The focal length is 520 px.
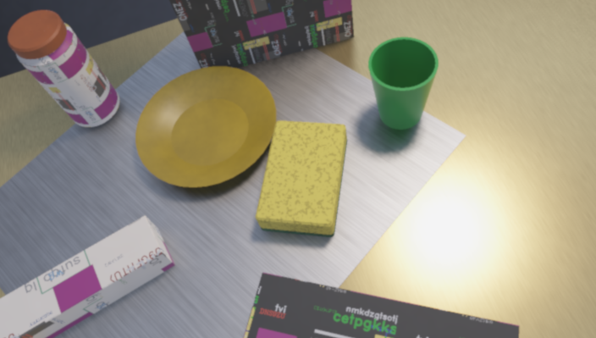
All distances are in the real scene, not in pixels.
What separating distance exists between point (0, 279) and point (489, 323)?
473 mm

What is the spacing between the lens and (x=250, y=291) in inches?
19.33

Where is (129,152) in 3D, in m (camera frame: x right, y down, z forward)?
(-0.192, -0.019, 0.591)

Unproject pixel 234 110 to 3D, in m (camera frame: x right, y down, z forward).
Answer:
(-0.073, -0.067, 0.594)

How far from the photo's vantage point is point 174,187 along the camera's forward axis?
55.9cm

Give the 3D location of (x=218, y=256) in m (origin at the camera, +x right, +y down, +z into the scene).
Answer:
(-0.078, 0.086, 0.513)

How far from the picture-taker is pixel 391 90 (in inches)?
19.08

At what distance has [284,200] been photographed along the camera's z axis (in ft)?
1.64

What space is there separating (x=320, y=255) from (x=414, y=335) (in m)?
0.12

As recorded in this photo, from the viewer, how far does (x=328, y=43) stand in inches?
24.66

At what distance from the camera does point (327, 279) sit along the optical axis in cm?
48.6

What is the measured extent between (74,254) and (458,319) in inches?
14.98

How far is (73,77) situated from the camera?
21.36 inches

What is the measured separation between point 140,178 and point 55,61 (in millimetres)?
147

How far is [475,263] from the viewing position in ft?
1.56

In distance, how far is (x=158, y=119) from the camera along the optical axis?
59.3cm
